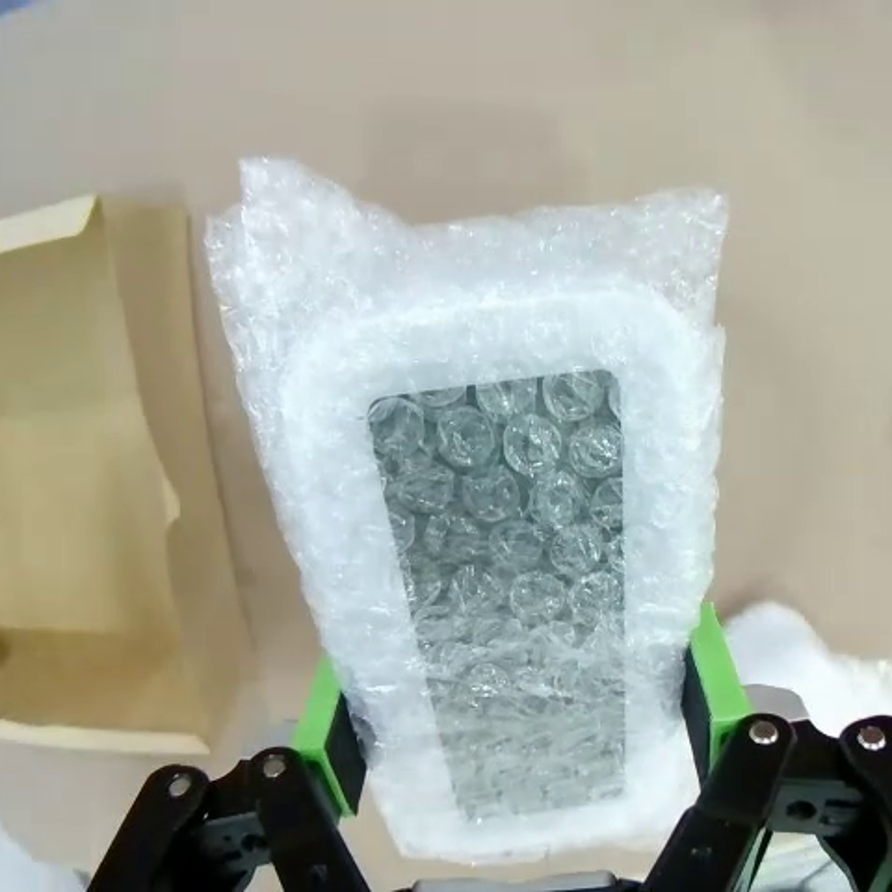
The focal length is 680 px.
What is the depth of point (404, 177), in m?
0.291
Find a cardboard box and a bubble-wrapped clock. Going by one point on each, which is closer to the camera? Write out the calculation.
Cardboard box: pixel (80, 617), depth ≈ 33.4 cm
Bubble-wrapped clock: pixel (484, 398), depth ≈ 10.1 cm
Compare the depths: 10.1 < 33.4
Closer to the camera: bubble-wrapped clock
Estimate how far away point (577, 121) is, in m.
0.290
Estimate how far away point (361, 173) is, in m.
0.288
